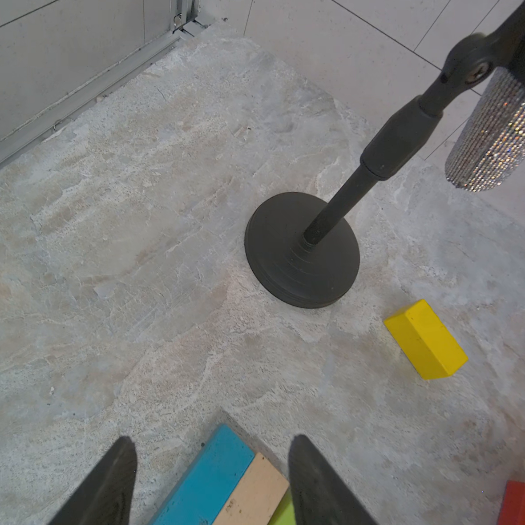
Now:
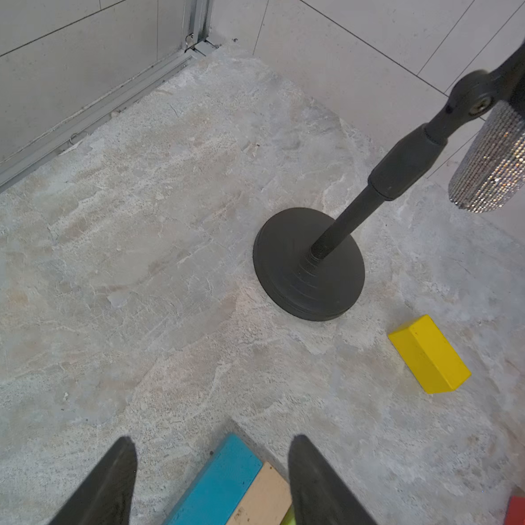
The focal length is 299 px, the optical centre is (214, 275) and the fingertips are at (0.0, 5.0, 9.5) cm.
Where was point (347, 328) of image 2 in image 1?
[341, 315]
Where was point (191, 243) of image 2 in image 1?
[180, 231]
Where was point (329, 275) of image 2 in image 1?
[323, 260]
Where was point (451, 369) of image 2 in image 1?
[448, 354]
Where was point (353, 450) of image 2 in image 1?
[348, 438]
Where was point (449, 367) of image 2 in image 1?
[446, 352]
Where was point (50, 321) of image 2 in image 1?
[34, 314]
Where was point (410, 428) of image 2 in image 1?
[406, 414]
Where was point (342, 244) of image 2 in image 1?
[336, 228]
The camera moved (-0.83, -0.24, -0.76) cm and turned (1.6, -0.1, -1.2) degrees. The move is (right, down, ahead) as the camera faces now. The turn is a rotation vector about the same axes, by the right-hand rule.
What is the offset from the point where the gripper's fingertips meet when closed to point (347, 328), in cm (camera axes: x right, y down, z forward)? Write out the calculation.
Same point in image 1: (341, 315)
Lens distortion: small
Corrected for the turn = (341, 315) rotated by (-1.6, 0.1, 1.2) degrees = (341, 326)
Disparity in x = 341 - 347 = -6 px, too small to triangulate
Depth by eye ≈ 27.7 cm
Right of the camera ≈ 12.4 cm
Down from the camera ≈ 4.6 cm
From the fingertips = (right, down, depth) - fingertips = (12.4, 4.6, 27.7) - (0.0, 5.0, 9.5) = (12.4, -0.4, 18.2) cm
Between the fingers? no
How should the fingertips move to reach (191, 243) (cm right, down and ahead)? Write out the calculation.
Same point in image 1: (180, 231)
Lens distortion: small
Corrected for the turn = (180, 231) rotated by (-1.6, 0.1, 1.2) degrees = (181, 239)
Disparity in x = 181 - 191 = -10 px
Pixels from centre = 181 - 214 = -33 px
Depth = (focal length * move right - pixels from centre * move ahead) / disparity = (299 * (-0.83) - (-33) * (-0.76)) / (-10) = (-248.17 - 25.08) / (-10) = -273.25 / (-10) = 27.3 cm
Right of the camera = (x - centre x) * depth / focal length = (191 - 214) * 27.3 / 299 = -2.1 cm
Down from the camera = (y - centre y) * depth / focal length = (243 - 275) * 27.3 / 299 = -2.9 cm
From the fingertips = (right, down, depth) - fingertips = (-2.1, -2.9, 27.3) - (0.0, 5.0, 9.5) = (-2.1, -7.9, 17.8) cm
Between the fingers? no
